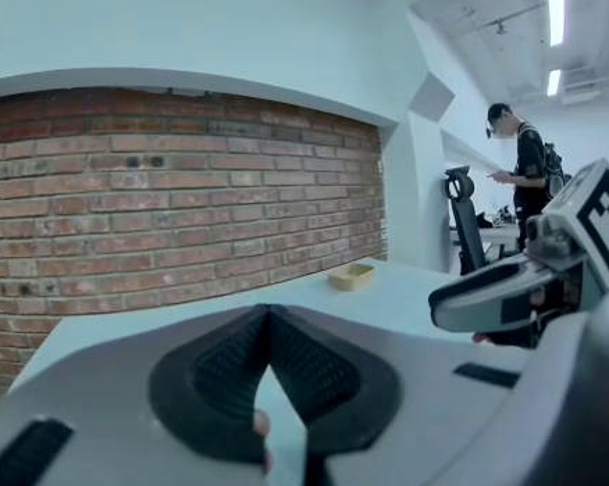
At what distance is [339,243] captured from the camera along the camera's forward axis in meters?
0.934

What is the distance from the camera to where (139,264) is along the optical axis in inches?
19.46

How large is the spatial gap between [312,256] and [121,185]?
0.705 m

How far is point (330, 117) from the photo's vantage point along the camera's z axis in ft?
2.731

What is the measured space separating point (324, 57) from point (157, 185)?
768mm

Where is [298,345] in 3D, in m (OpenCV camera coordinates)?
(-0.002, 0.040, 0.081)

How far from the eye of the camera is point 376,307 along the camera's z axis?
575mm

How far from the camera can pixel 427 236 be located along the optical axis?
1.094 metres

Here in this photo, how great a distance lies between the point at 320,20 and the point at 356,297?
42.81 inches

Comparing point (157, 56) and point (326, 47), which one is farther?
point (326, 47)

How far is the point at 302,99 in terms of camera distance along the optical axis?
0.637m

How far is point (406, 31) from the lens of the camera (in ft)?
2.433

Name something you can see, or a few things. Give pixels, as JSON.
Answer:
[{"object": "small yellow dish", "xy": [352, 278]}, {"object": "person", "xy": [524, 160]}]

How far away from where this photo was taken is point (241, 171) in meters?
0.635

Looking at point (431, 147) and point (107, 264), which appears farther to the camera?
point (431, 147)

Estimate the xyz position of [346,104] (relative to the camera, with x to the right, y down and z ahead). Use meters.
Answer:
(0.184, -0.531, 0.712)

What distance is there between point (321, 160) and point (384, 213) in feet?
1.621

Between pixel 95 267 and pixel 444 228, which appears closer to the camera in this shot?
pixel 95 267
